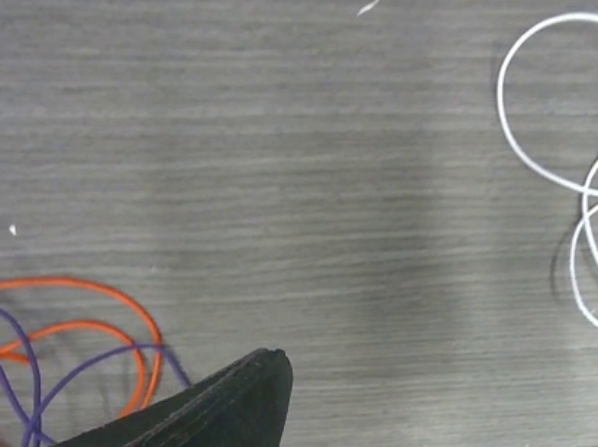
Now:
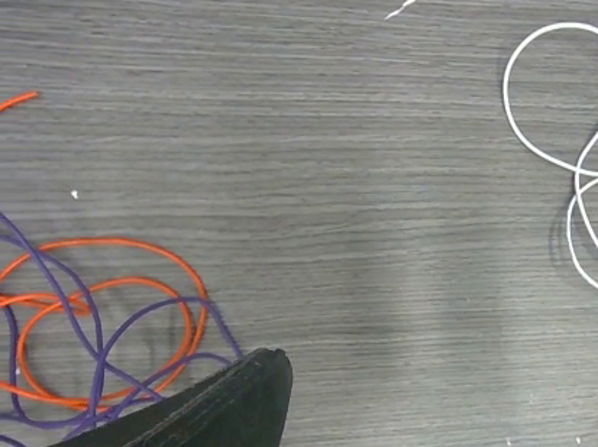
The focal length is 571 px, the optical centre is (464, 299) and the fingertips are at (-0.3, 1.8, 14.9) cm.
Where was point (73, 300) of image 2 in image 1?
[13, 349]
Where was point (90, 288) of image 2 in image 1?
[33, 335]
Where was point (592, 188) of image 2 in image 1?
out of view
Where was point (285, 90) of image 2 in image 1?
[242, 104]
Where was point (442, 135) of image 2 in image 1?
[424, 151]
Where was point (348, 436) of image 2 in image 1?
out of view
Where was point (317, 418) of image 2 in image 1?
out of view
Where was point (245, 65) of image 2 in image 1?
[195, 77]
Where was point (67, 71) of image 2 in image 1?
out of view
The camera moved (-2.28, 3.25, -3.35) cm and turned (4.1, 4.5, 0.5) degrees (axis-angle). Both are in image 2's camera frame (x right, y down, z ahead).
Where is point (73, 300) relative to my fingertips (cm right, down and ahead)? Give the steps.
Same point in image 1: (13, 349)
Lens distortion: small
Without the rotation = (13, 349) rotated by (-4.1, -4.5, -0.5) degrees = (-69, 400)
Parallax in x = -69 − 73 = -142 px
Pixels from centre = -69 − 464 = -533 px
Depth = (focal length × move right − pixels from centre × move ahead) / parallax = (571 × (-2.28) − (-533) × (-3.35)) / (-142) = (-1301.88 − 1785.55) / (-142) = -3087.43 / (-142) = 21.7 cm
Right of the camera ≈ -15.1 cm
Down from the camera ≈ 0.0 cm
From the fingertips = (right, down, depth) − fingertips = (-15.1, 0.0, 21.7) − (-0.3, 1.8, 14.9) = (-14.8, -1.8, 6.8) cm
Between the fingers? no
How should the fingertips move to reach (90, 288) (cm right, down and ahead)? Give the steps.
Same point in image 1: (33, 335)
Lens distortion: small
Without the rotation = (33, 335) rotated by (-4.1, -4.5, -0.5) degrees = (-45, 384)
Parallax in x = -45 − 90 = -135 px
Pixels from centre = -45 − 464 = -509 px
Depth = (focal length × move right − pixels from centre × move ahead) / parallax = (571 × (-2.28) − (-509) × (-3.35)) / (-135) = (-1301.88 − 1705.15) / (-135) = -3007.03 / (-135) = 22.3 cm
Right of the camera ≈ -14.8 cm
Down from the camera ≈ -0.4 cm
From the fingertips = (right, down, depth) − fingertips = (-14.8, -0.4, 22.3) − (-0.3, 1.8, 14.9) = (-14.5, -2.2, 7.4) cm
Between the fingers? no
